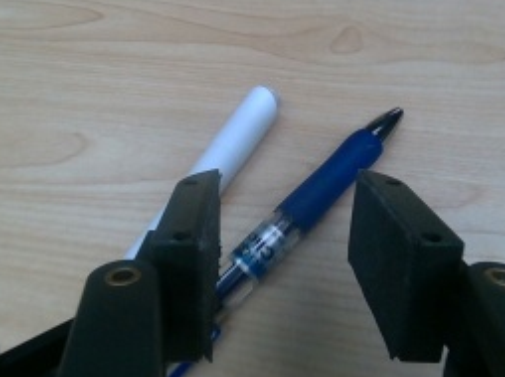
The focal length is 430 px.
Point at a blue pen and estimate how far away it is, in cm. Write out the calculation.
Pixel: (277, 233)
Endpoints: (289, 196), (315, 221)
Size in the image = √((315 - 289)² + (221 - 196)²) = 36 px
Physical size ≈ 1.1 cm
Distance = focal length · physical size / size in the image = 430 · 1.1 / 36 = 13.1 cm
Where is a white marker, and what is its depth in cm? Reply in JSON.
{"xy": [245, 127], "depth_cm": 14.1}
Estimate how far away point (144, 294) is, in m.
0.07
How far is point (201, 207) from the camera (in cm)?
8.4
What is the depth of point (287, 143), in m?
0.15
